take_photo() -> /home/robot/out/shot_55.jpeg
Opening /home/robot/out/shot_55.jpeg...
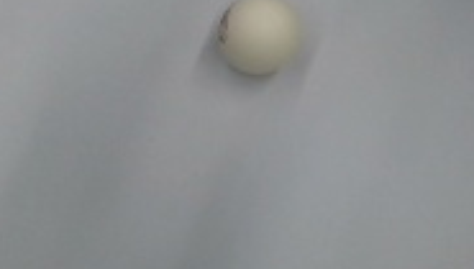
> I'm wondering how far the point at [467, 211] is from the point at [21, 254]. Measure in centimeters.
21.8cm
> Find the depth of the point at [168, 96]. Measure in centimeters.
30.2cm
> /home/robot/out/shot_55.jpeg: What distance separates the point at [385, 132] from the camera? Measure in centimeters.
28.7cm
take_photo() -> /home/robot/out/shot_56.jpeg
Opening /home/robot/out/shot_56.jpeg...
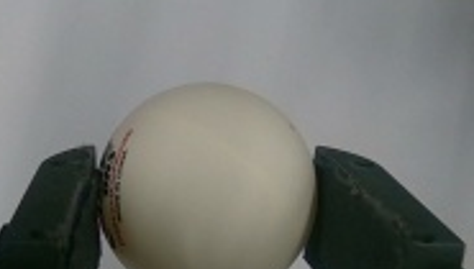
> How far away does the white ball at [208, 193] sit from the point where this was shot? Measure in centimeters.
7.8cm
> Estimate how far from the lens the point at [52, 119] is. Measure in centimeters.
31.5cm
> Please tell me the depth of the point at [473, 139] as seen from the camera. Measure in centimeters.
29.3cm
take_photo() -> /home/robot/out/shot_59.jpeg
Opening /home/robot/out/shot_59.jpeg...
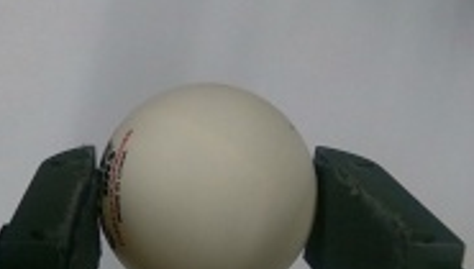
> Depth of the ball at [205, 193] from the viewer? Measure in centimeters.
7.8cm
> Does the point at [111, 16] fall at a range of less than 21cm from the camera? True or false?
false
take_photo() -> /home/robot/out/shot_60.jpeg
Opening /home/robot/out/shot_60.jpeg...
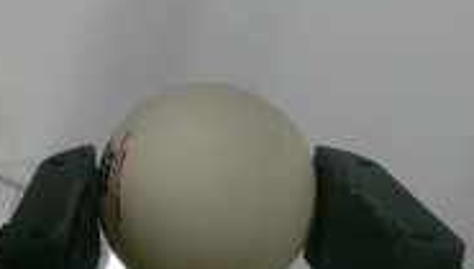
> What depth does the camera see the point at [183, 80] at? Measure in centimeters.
32.6cm
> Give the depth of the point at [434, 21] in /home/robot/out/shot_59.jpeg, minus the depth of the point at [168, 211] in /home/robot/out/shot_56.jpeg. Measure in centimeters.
27.5cm
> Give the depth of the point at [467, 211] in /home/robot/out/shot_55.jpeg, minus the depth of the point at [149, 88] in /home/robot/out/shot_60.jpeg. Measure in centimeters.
-5.9cm
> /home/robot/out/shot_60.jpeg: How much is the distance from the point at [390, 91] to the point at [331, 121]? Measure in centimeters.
3.3cm
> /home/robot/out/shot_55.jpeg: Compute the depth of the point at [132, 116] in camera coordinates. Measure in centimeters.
29.9cm
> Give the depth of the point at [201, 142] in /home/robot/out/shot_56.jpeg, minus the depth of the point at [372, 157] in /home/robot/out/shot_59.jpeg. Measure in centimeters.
-25.9cm
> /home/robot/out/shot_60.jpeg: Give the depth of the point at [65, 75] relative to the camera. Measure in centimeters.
34.2cm
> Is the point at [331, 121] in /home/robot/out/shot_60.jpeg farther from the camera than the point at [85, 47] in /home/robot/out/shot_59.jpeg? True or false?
false
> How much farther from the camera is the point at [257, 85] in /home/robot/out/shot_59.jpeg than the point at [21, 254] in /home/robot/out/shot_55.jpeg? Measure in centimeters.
9.0cm
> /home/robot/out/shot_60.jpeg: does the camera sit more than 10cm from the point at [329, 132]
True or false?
true
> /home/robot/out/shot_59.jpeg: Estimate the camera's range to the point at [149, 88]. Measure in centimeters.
37.9cm
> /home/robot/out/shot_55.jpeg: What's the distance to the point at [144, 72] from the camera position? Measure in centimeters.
30.8cm
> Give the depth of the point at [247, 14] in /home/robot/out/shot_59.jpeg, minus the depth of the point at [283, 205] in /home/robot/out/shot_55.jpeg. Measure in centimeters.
10.2cm
